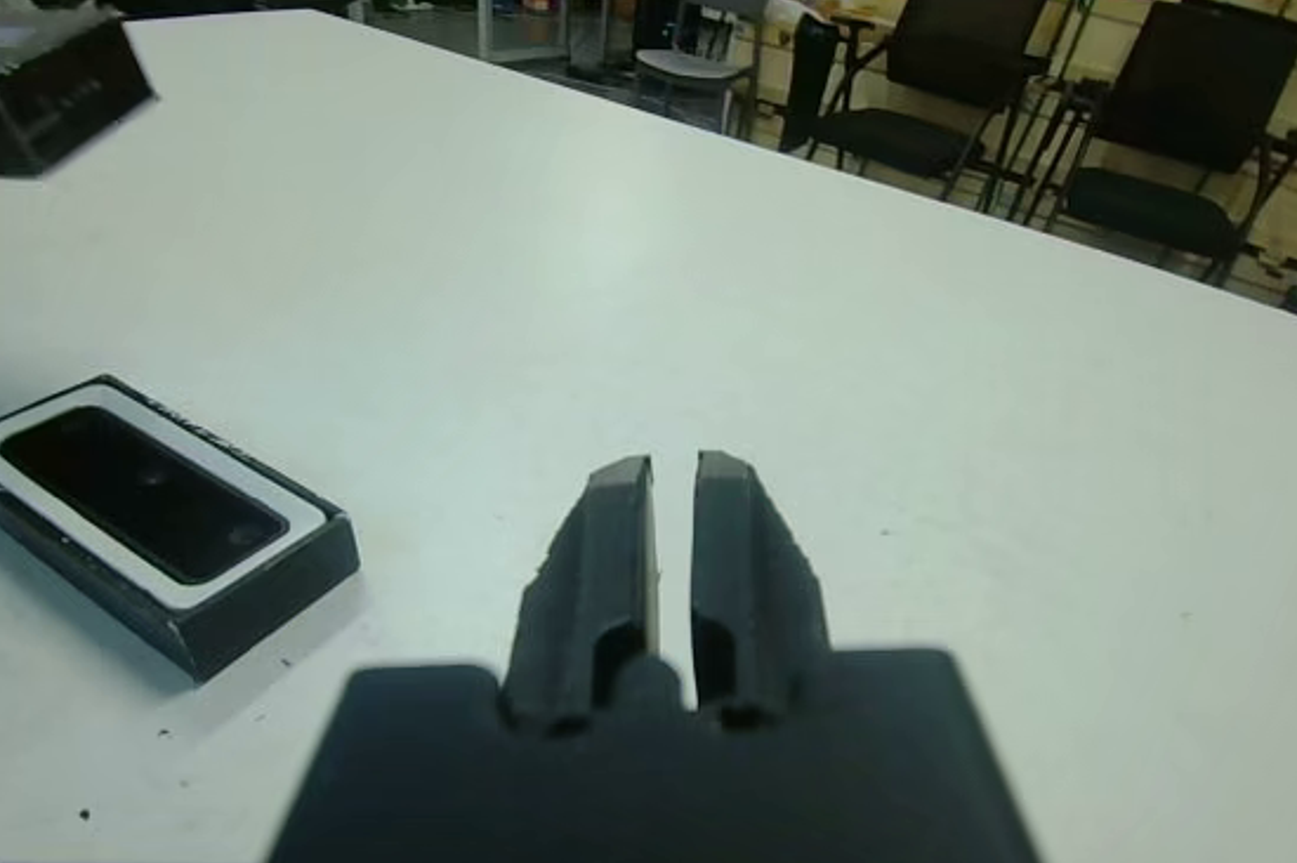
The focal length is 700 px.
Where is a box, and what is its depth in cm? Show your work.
Pixel: (161, 519)
Edges: (86, 591), (208, 433)
Size in the image = √((208 - 86)² + (591 - 433)²) = 200 px
Actual size ≈ 5.3 cm
Depth = focal length · actual size / size in the image = 700 · 5.3 / 200 = 18.6 cm
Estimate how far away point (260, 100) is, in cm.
52.1
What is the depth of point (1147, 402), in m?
0.345
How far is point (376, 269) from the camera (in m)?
0.345
